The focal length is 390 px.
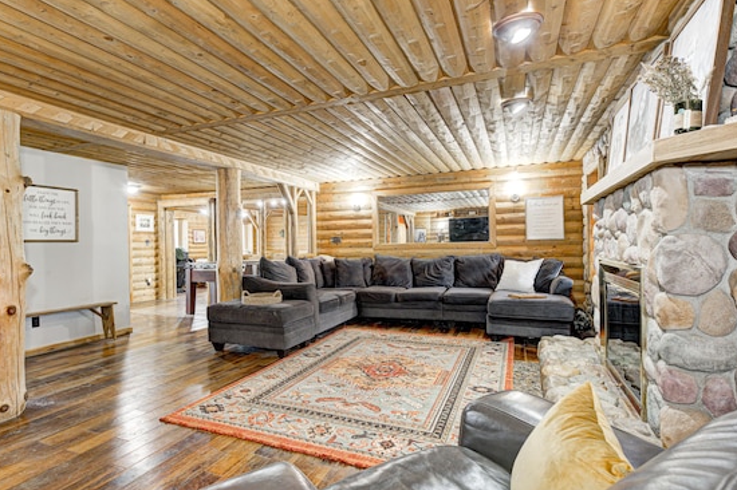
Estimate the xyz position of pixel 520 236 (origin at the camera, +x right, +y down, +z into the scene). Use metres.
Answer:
(2.42, -0.14, 6.45)

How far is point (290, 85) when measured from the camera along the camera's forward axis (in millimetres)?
3045

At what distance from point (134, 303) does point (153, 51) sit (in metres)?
6.86

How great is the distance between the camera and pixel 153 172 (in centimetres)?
620

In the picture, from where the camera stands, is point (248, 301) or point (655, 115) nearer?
point (655, 115)

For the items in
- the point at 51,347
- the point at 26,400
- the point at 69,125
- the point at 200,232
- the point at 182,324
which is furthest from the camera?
the point at 200,232

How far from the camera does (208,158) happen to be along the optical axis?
488 cm

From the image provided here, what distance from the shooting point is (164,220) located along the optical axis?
8.64 m

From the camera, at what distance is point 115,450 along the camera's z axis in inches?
86.4

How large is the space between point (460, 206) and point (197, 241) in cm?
830

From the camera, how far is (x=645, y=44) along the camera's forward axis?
2.58 m

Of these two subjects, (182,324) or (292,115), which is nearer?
(292,115)

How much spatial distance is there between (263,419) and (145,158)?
4.35 m

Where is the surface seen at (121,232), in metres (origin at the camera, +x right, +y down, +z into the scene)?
(-3.31, -0.17, 5.05)

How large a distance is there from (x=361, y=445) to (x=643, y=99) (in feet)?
9.62

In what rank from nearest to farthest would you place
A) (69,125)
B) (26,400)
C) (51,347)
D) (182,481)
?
(182,481) → (26,400) → (69,125) → (51,347)

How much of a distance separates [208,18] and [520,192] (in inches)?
215

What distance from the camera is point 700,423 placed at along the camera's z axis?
6.28 ft

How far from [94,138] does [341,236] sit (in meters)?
4.61

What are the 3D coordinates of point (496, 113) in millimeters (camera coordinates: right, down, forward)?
(1232, -1284, 3885)

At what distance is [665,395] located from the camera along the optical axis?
1970mm

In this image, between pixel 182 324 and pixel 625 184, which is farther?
pixel 182 324

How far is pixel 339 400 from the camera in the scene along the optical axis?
2902 millimetres
